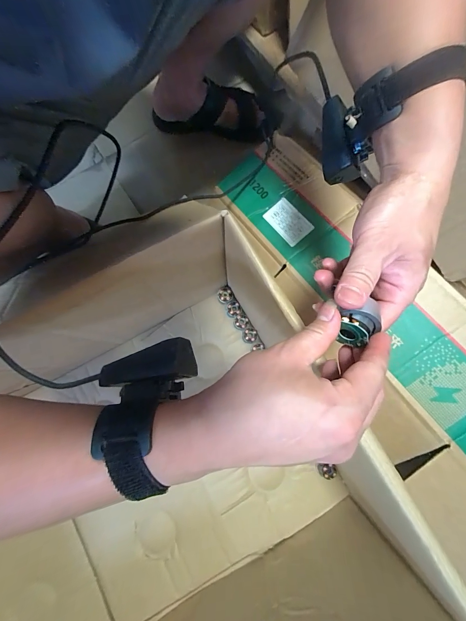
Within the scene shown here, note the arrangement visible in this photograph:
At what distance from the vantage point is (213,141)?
62.0cm

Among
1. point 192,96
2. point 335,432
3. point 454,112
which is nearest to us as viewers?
point 335,432

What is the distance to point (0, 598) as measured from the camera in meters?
0.459

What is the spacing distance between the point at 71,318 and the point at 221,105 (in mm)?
552

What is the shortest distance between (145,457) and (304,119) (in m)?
0.727

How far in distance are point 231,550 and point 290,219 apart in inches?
23.17

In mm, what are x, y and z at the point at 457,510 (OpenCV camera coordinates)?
(318, 284, 391)

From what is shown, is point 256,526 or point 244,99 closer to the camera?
point 256,526

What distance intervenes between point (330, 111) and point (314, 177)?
0.243 m

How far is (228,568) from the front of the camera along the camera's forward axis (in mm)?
479

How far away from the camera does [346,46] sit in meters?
0.222

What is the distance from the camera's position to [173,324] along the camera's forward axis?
555 millimetres

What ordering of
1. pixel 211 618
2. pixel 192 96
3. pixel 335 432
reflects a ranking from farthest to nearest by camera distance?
pixel 192 96 > pixel 211 618 > pixel 335 432

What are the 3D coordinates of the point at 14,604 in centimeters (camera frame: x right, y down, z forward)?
(-36.8, 49.4, 46.5)

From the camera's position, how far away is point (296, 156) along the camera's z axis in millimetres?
506

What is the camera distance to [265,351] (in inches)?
7.42

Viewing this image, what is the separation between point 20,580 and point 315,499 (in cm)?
52.1

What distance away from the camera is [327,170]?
27.0 cm

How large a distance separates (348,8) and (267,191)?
300 mm

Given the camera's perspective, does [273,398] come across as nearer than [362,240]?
Yes

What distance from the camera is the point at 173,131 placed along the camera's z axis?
63.8 centimetres

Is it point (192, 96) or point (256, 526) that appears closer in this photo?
point (256, 526)

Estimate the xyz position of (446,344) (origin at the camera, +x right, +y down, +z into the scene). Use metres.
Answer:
(0.307, 0.049, 0.398)
